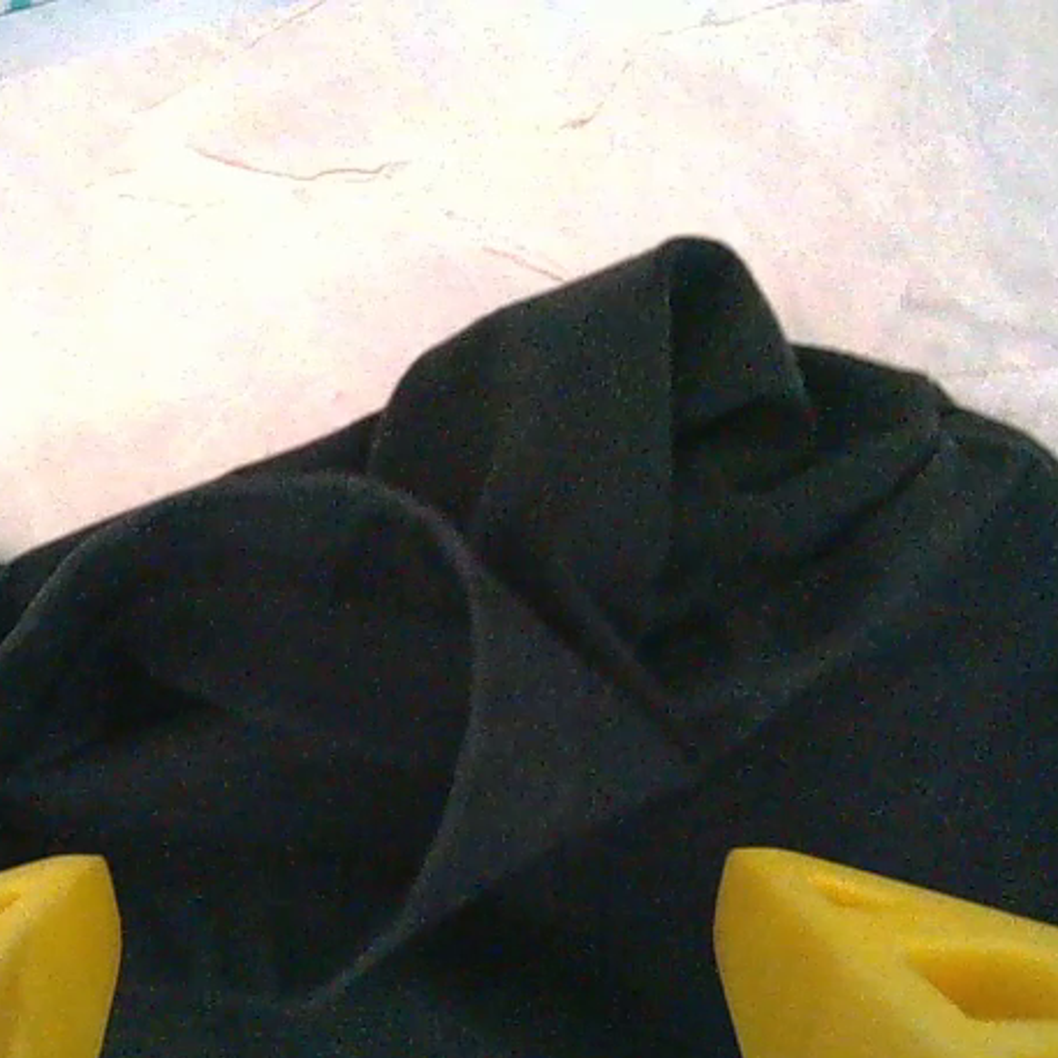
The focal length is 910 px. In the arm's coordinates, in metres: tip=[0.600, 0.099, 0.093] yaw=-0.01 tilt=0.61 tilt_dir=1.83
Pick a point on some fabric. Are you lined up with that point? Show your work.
Fabric: at (767, 635)
Spot straight below the gripper: (485, 805)
Error right in the image ≈ 0.045 m
Error up in the image ≈ 0.028 m
Image right, in the arm's axes = (cos(yaw), sin(yaw)) = (cos(-0.01), sin(-0.01)) = (1.000, -0.010)
Image up, in the arm's axes = (-sin(yaw), cos(yaw)) = (0.010, 1.000)
Move = error right · image right + error up · image up = 0.045 · (1.000, -0.010) + 0.028 · (0.010, 1.000) = (0.045, 0.028) m
Target = tip + move = (0.600, 0.099) + (0.045, 0.028) = (0.645, 0.127) m
Distance to move = √(0.045² + 0.028²) = 0.053 m
Lined up (within 0.02 m)? 0.053 ≥ 0.02, so no
